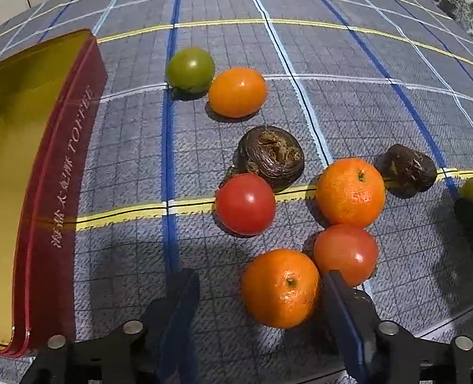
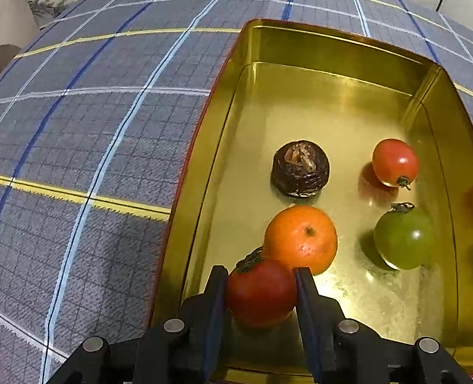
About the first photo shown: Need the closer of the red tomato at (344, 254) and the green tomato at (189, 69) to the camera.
red tomato
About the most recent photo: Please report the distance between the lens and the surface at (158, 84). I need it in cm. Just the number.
22.2
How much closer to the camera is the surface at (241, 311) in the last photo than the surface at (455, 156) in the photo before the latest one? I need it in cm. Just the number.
8.4
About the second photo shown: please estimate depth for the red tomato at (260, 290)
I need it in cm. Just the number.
9.7
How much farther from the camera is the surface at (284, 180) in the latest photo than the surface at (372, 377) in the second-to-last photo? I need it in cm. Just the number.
10.0
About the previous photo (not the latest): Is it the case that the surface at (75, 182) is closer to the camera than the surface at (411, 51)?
yes
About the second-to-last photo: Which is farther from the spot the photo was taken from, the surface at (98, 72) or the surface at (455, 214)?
surface at (98, 72)
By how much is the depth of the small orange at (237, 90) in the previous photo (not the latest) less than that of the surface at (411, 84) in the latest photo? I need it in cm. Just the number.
3.3
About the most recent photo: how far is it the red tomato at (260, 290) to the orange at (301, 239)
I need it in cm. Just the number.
3.6
